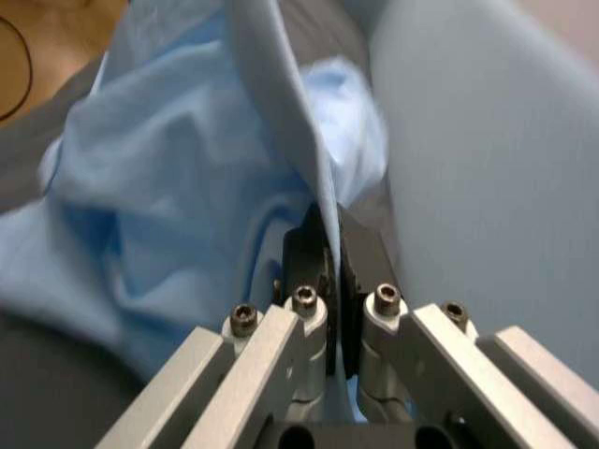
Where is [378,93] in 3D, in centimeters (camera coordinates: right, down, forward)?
(28.2, -34.5, 104.4)

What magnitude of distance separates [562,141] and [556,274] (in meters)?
0.166

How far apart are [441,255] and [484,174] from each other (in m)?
0.135

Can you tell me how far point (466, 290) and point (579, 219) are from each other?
0.522ft

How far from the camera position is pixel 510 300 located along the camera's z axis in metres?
0.425

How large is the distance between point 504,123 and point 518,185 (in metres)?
0.118

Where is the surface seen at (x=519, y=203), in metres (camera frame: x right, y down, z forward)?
(0.349, -0.027, 0.471)

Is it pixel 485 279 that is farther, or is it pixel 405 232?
pixel 405 232

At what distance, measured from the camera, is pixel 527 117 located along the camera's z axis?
0.515 m

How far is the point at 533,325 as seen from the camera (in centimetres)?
38.9

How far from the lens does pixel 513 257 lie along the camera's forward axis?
1.464 ft

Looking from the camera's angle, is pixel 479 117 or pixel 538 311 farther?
pixel 479 117

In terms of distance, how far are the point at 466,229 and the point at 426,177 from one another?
170 mm

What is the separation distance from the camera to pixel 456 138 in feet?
2.112

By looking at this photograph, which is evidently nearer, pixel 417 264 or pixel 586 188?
pixel 586 188

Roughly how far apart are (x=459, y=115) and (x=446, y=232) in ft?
0.735

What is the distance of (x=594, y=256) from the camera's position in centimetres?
36.5

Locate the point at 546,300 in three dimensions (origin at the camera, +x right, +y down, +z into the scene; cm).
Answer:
(32.3, 7.2, 38.9)

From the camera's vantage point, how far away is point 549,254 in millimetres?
406

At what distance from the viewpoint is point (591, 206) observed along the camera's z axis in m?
0.388

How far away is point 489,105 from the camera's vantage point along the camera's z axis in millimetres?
598
